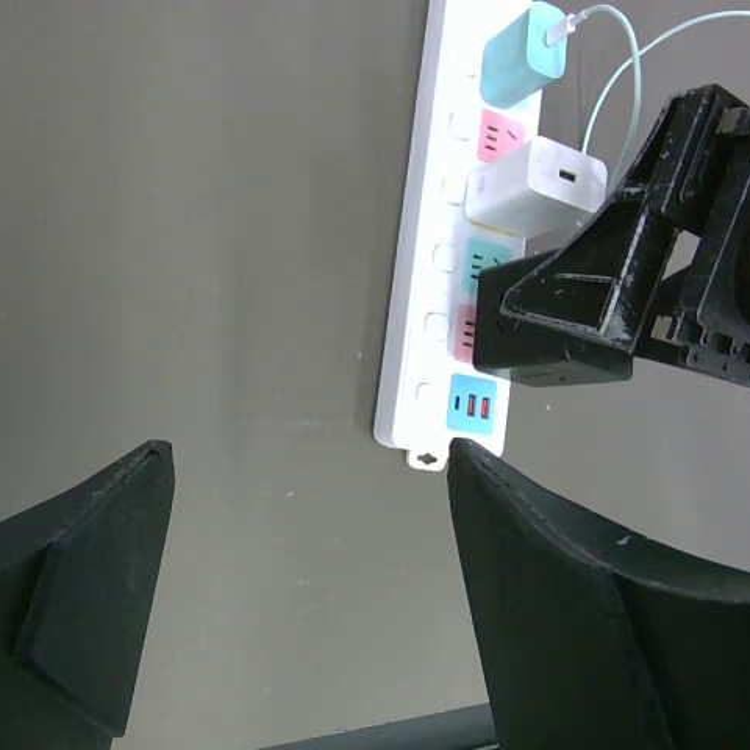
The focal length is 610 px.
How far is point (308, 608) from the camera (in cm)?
35.8
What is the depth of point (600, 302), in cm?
26.2
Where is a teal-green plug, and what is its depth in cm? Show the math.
Position in the image: (525, 50)
Edges: (502, 30), (546, 84)
Apparent size = √((546 − 502)² + (84 − 30)²) = 70 px
Physical size ≈ 4.2 cm
Distance = focal length × physical size ÷ apparent size = 610 × 4.2 ÷ 70 = 36.6 cm
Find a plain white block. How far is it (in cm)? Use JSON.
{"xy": [532, 185], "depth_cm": 32.0}
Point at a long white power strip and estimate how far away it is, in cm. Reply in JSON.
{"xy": [430, 282], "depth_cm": 36.1}
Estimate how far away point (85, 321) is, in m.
0.320
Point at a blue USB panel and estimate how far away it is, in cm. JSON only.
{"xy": [472, 405], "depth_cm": 36.8}
